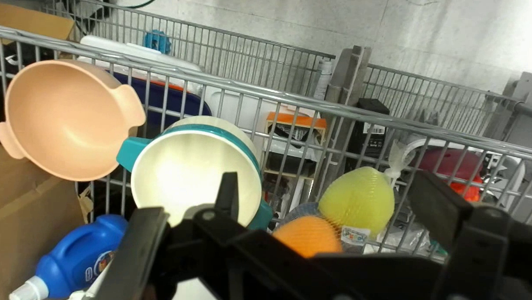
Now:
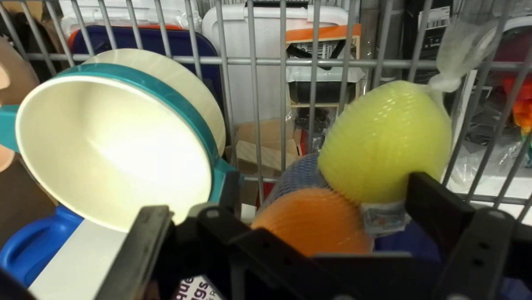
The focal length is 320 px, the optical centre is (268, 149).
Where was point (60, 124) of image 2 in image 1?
[161, 156]
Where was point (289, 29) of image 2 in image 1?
[271, 111]
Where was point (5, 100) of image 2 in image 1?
[130, 134]
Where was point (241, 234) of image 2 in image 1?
on the gripper
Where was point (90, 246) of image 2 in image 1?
hidden
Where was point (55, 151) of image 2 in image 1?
[151, 173]
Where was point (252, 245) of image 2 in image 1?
on the gripper
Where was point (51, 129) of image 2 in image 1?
[155, 158]
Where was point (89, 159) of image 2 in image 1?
[167, 183]
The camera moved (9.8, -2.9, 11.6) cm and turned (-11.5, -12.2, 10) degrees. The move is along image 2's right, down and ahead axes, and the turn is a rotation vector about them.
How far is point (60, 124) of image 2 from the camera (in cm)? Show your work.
Same point in image 1: (161, 156)
Lens distortion: small
Corrected for the turn = (161, 156) rotated by (11.5, 12.2, -10) degrees = (229, 105)
Shift in x = 229 - 60 = 169 px
Pixels from centre = 229 - 268 = -39 px
Depth = (focal length * move right - pixels from centre * move ahead) / shift = (320 * 9.8 - (-39) * 11.6) / 169 = (3136 - (-452.4)) / 169 = 3588.4 / 169 = 21.2 cm
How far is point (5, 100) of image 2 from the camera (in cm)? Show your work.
Same point in image 1: (130, 134)
Lens distortion: small
Corrected for the turn = (130, 134) rotated by (11.5, 12.2, -10) degrees = (197, 89)
Shift in x = 197 - 5 = 192 px
Pixels from centre = 197 - 268 = -71 px
Depth = (focal length * move right - pixels from centre * move ahead) / shift = (320 * 9.8 - (-71) * 11.6) / 192 = (3136 - (-823.6)) / 192 = 3959.6 / 192 = 20.6 cm
